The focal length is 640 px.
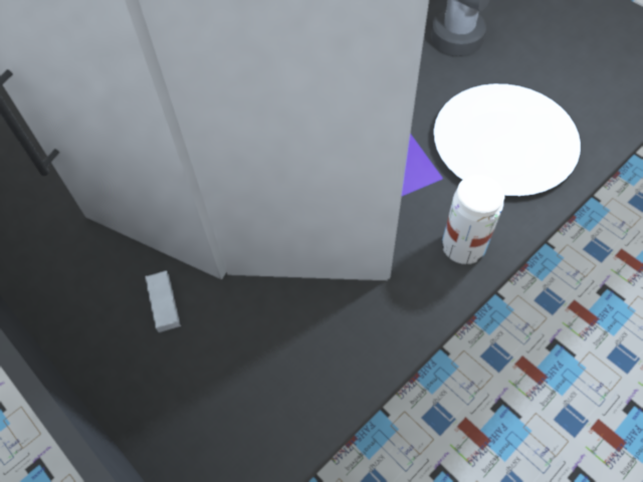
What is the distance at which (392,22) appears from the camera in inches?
20.35

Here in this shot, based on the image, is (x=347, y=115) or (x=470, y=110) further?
(x=470, y=110)

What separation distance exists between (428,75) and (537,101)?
18.7cm

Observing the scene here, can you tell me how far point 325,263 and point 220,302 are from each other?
0.516ft

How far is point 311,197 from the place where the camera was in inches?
28.96

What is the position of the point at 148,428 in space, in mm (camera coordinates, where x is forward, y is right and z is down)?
(803, -218, 236)

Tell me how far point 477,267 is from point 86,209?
57.3 centimetres

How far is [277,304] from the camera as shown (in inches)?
34.91

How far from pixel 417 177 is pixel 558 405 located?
3.303 feet

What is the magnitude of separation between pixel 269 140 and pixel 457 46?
58.4 centimetres

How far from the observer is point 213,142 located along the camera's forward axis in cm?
65.9

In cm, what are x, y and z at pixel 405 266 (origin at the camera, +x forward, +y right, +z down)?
(91.2, 12.0, 3.7)

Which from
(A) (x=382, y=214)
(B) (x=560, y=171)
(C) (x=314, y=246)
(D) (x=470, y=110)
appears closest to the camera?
(A) (x=382, y=214)

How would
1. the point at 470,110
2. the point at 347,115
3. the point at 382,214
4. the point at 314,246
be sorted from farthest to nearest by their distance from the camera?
the point at 470,110
the point at 314,246
the point at 382,214
the point at 347,115

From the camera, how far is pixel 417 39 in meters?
0.531

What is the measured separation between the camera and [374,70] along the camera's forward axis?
56.3 centimetres

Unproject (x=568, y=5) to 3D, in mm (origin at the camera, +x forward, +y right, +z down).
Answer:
(1186, 458, -437)

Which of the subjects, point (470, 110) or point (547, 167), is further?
point (470, 110)

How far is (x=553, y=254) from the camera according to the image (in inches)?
76.08

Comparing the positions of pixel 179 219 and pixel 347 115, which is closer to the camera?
pixel 347 115

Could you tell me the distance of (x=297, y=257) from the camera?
859 mm

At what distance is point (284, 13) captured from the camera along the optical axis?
515 millimetres

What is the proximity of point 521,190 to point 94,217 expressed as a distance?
63.8 centimetres
